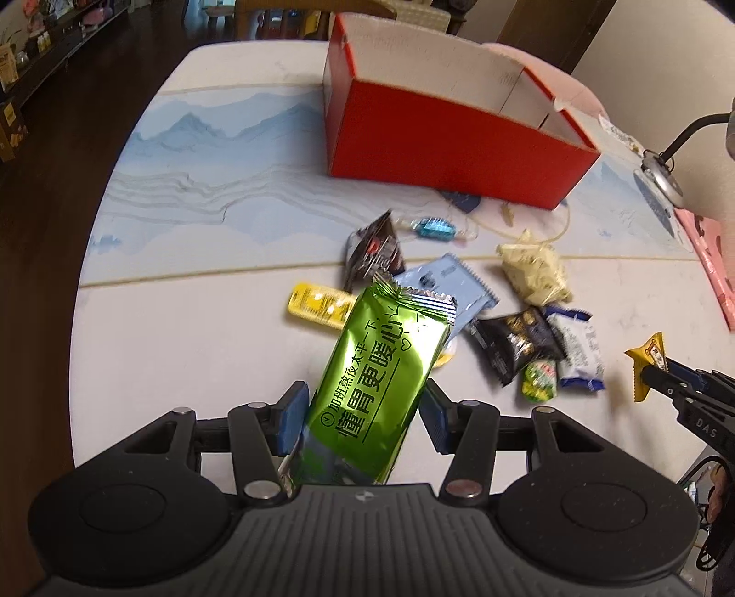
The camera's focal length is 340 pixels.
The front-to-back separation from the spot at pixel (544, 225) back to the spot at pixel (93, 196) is 70.6 cm.
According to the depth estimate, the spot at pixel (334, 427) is 13.6 cm from the camera.
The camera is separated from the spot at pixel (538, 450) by 7.2 cm.
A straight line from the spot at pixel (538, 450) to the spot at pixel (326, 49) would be 62.3 cm long.
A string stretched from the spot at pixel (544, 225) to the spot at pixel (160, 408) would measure 42.1 cm.
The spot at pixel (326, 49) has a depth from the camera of 46.4 cm.
